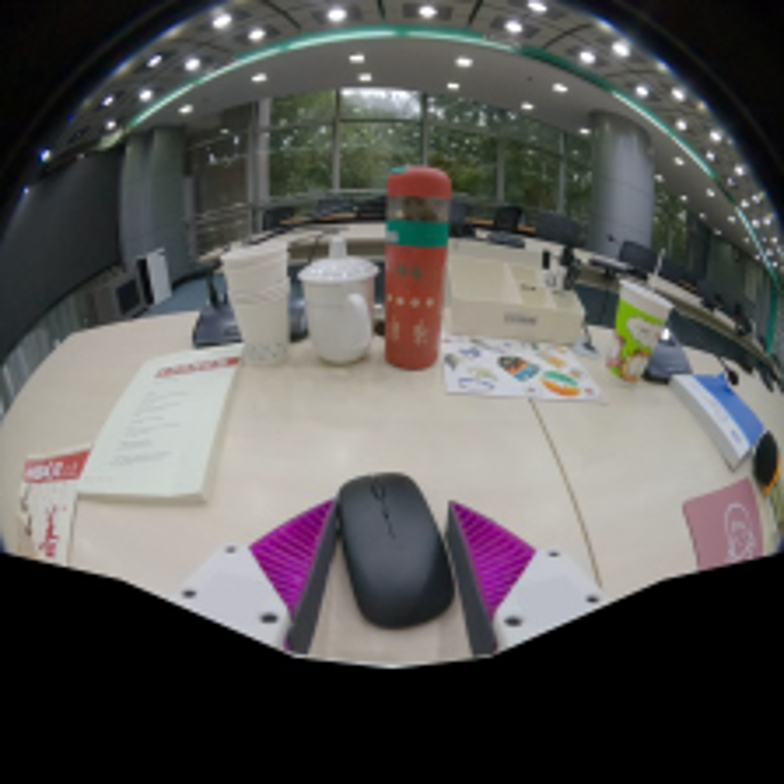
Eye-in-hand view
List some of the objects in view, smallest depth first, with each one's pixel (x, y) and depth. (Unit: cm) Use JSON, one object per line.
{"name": "white paper document", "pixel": [159, 439], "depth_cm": 22.7}
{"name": "red bottle", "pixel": [418, 197], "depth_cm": 24.7}
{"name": "green paper cup", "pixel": [642, 316], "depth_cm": 27.6}
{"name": "white paper cup", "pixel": [253, 267], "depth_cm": 27.6}
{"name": "white lidded mug", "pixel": [341, 288], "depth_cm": 28.9}
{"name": "white paper cup", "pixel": [264, 327], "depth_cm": 32.2}
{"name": "colorful sticker sheet", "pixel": [470, 365], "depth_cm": 36.4}
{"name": "beige storage box", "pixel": [484, 295], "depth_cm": 44.0}
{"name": "black office chair", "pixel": [372, 208], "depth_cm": 223.3}
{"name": "black office chair", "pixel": [505, 218], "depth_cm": 231.6}
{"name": "black office chair", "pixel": [558, 229], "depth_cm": 249.6}
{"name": "black office chair", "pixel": [274, 215], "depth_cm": 375.4}

